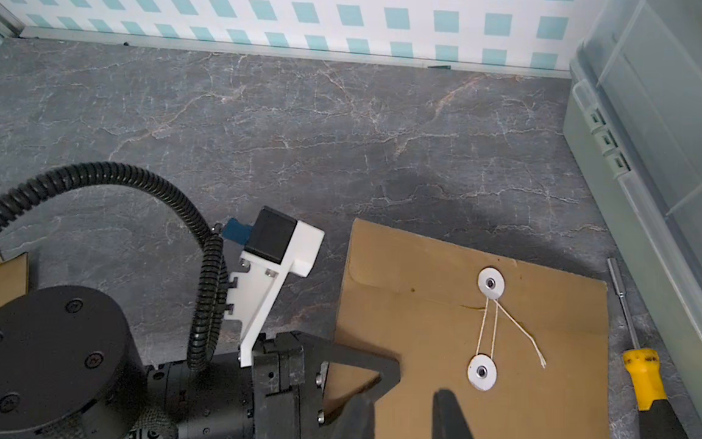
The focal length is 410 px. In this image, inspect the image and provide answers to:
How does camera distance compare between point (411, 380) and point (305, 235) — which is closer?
point (305, 235)

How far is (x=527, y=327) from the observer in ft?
1.104

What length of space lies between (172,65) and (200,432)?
495 millimetres

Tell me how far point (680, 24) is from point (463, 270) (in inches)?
8.71

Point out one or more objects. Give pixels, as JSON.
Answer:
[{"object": "white string", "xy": [496, 324]}]

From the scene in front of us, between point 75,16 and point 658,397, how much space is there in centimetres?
87.0

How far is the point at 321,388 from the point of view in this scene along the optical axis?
268 mm

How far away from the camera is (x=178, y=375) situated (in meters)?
0.252

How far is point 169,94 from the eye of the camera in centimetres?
57.5

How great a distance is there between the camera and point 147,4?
0.602 m

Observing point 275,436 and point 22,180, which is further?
point 22,180

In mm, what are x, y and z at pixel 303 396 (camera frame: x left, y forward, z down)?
(27, 260, 99)

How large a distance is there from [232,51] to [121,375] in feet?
1.575

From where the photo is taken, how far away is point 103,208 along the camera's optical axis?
1.737 feet

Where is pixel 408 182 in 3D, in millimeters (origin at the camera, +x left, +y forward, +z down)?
(-67, 448, -40)

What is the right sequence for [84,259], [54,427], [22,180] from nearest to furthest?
1. [54,427]
2. [84,259]
3. [22,180]

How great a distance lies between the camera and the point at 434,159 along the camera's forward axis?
450 millimetres

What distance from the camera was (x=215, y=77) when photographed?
1.863 ft
